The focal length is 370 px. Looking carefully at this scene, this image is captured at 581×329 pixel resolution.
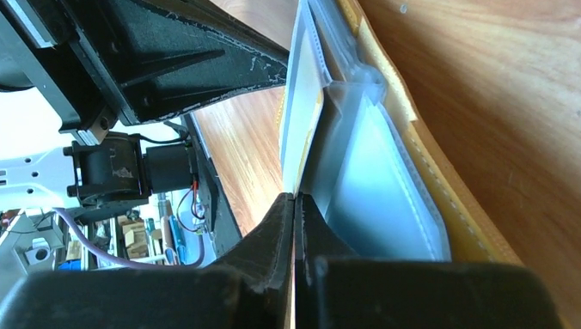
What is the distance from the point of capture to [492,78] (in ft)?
0.29

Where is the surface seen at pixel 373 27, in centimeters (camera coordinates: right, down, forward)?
(2.9, -4.8, 12.8)

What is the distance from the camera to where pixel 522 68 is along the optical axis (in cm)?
8.1

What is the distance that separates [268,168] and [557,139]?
192 mm

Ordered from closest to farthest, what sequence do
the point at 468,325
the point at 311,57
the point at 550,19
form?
the point at 468,325, the point at 550,19, the point at 311,57

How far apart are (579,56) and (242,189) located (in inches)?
11.05

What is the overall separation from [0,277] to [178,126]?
1.935 feet

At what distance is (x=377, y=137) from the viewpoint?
0.340ft

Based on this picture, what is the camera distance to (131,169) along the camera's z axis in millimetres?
440

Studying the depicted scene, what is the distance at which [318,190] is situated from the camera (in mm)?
134

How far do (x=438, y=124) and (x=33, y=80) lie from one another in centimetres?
15.6

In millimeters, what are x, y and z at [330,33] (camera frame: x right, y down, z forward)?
(13, -43, 121)

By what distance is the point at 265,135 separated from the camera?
0.25 m

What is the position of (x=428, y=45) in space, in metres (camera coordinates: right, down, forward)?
(0.040, -0.034, 0.106)

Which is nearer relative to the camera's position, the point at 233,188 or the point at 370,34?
the point at 370,34

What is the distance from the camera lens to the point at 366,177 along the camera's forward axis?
0.11 m

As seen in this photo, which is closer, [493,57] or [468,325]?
[468,325]

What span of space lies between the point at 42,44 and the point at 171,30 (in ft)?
0.16

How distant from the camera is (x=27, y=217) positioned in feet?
2.77

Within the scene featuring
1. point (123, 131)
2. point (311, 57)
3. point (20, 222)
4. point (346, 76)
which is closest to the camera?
point (346, 76)

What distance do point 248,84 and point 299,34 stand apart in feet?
0.14

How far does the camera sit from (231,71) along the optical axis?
176 mm

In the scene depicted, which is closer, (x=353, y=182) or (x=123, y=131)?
(x=353, y=182)
